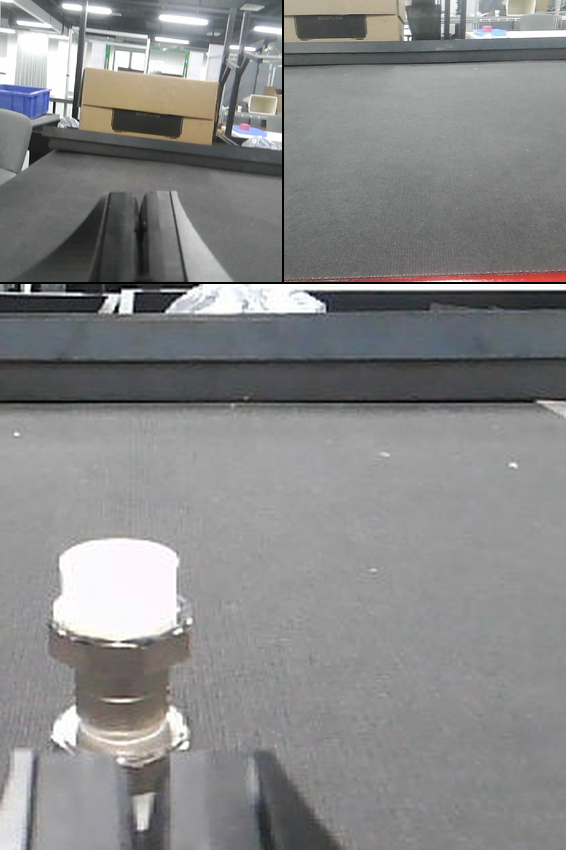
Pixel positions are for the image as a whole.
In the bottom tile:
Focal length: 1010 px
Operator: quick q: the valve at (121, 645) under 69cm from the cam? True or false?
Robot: True
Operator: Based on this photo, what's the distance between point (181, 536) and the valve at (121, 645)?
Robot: 30.1cm
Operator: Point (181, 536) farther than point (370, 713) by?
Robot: 18.5cm
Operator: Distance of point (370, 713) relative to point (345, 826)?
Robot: 8.2cm
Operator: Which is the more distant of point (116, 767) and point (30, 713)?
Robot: Point (30, 713)
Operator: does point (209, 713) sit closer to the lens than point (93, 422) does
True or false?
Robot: True
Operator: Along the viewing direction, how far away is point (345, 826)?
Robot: 37.3cm
